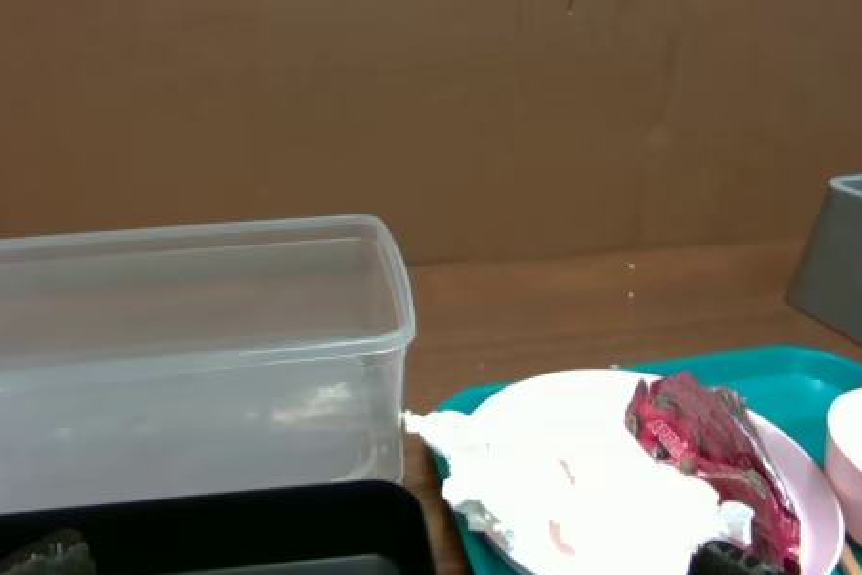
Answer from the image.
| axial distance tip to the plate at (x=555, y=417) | 10in |
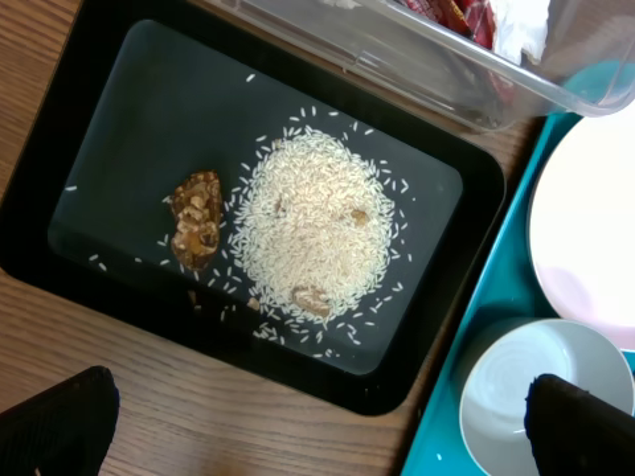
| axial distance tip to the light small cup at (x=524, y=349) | 7in |
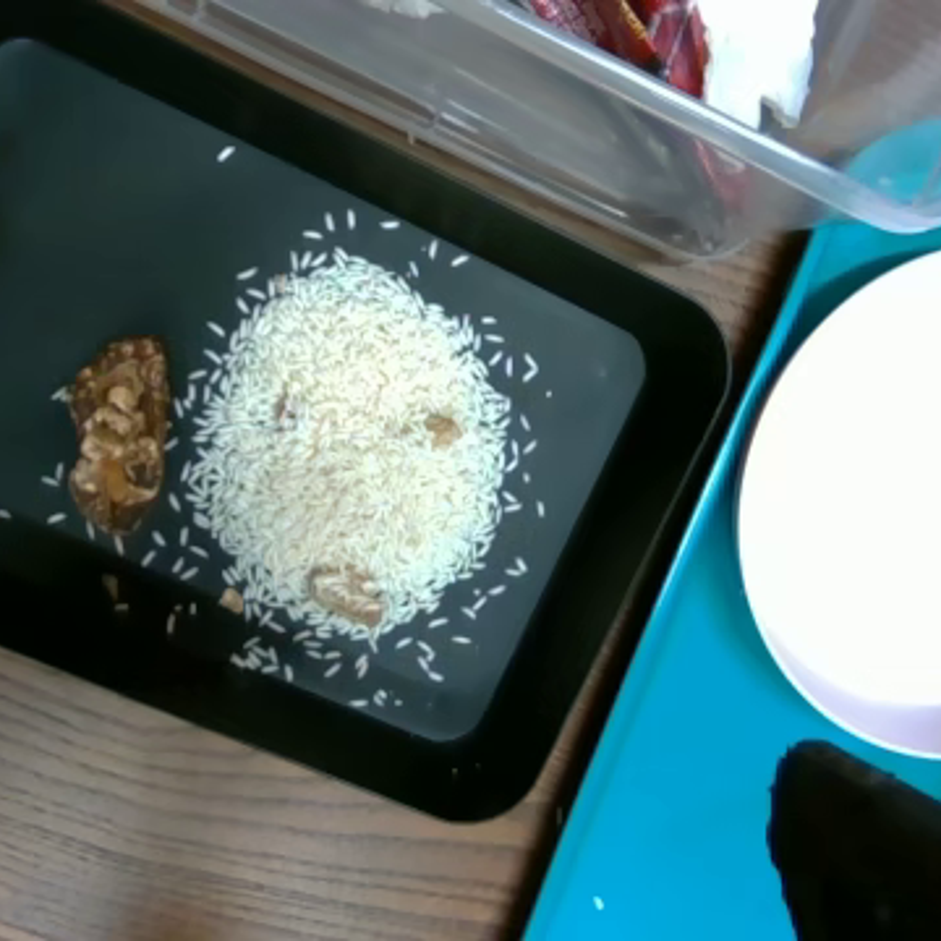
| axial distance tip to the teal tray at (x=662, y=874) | 6in |
